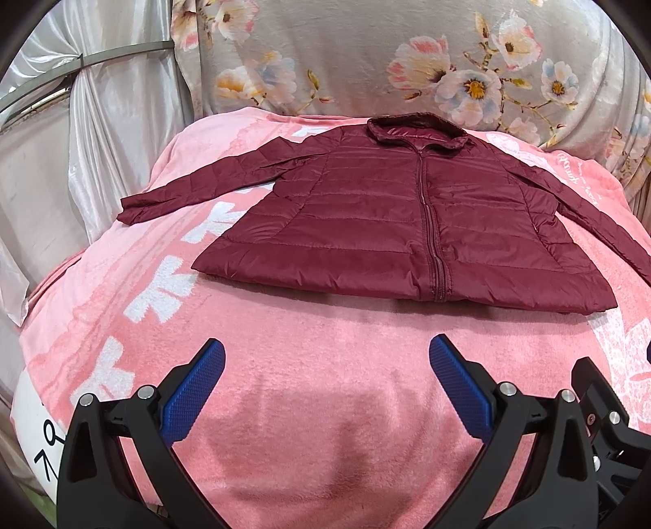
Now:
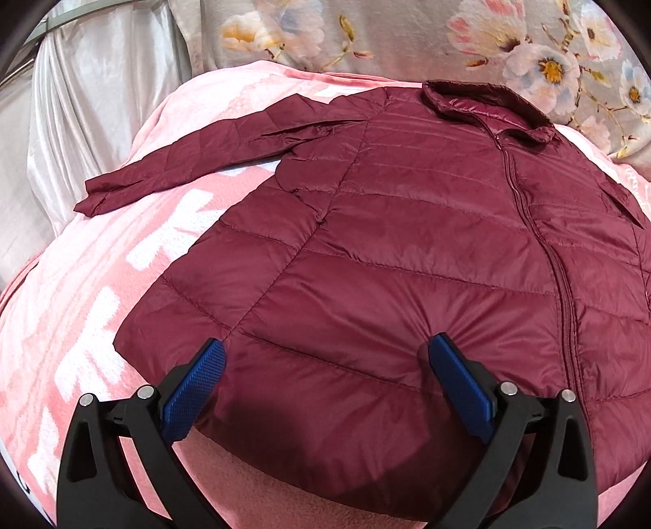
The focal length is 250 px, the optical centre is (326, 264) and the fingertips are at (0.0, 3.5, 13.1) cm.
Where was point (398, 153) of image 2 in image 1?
[344, 172]
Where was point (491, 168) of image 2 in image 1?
[403, 172]
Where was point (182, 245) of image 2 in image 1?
[223, 228]
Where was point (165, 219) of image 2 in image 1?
[205, 218]
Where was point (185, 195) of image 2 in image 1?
[215, 205]
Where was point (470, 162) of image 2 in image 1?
[389, 170]
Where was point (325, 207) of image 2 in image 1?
[303, 202]
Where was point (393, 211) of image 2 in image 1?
[336, 200]
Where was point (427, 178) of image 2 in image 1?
[357, 183]
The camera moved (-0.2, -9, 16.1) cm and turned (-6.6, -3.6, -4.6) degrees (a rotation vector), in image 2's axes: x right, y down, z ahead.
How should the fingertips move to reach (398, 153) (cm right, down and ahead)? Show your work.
Same point in image 1: (344, 172)
Lens distortion: too large to triangulate
Estimated depth: about 23.7 cm
Right of the camera: about 7.7 cm
Down from the camera: about -11.6 cm
From the fingertips = (right, down, depth) - fingertips = (7.7, -11.6, 23.7) - (0.0, 3.5, 13.1) = (7.7, -15.1, 10.6) cm
Between the fingers? no
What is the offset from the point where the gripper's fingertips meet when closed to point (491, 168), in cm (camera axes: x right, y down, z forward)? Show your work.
Same point in image 1: (403, 172)
Lens distortion: too large to triangulate
Estimated depth: about 21.2 cm
Right of the camera: about 17.9 cm
Down from the camera: about -10.4 cm
From the fingertips = (right, down, depth) - fingertips = (17.9, -10.4, 21.2) - (0.0, 3.5, 13.1) = (17.9, -13.9, 8.1) cm
Between the fingers? no
